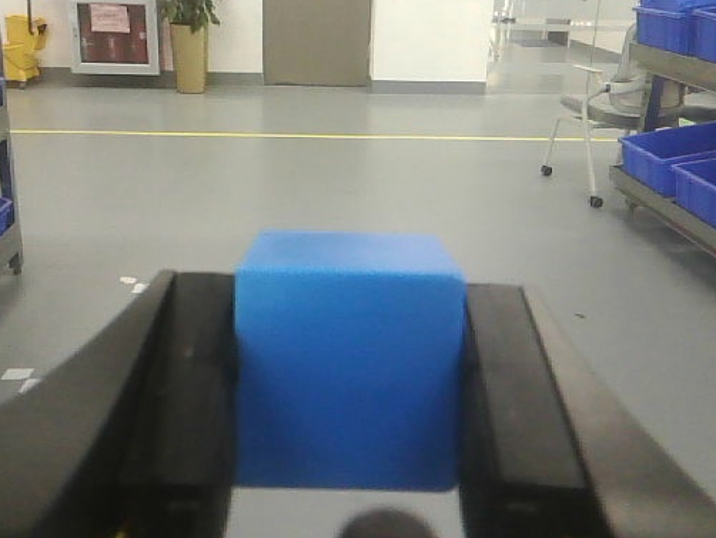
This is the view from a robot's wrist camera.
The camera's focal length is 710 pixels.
the blue block how wide
In millimeters, please. Leave out the unit. 31
i need the depth for the blue block
In millimeters, please. Leave out the unit. 100
